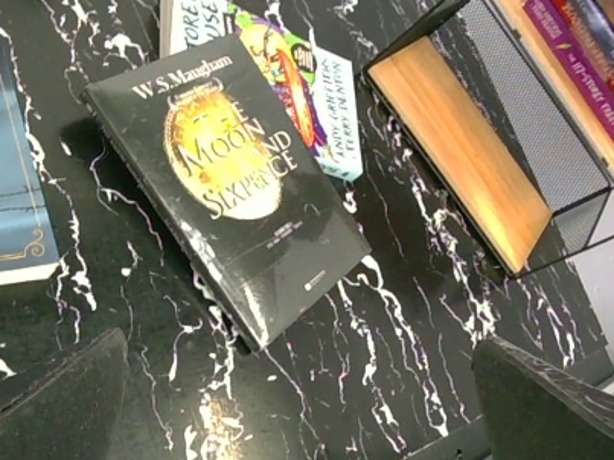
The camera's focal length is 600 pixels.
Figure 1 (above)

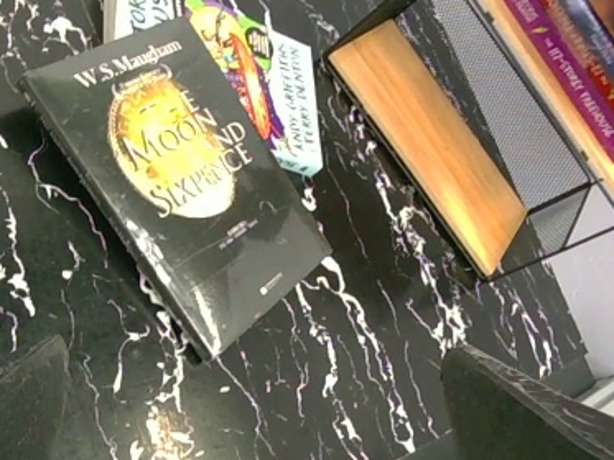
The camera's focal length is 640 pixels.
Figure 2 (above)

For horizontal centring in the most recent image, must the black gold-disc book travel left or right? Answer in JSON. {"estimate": "right"}
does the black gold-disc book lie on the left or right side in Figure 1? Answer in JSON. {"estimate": "left"}
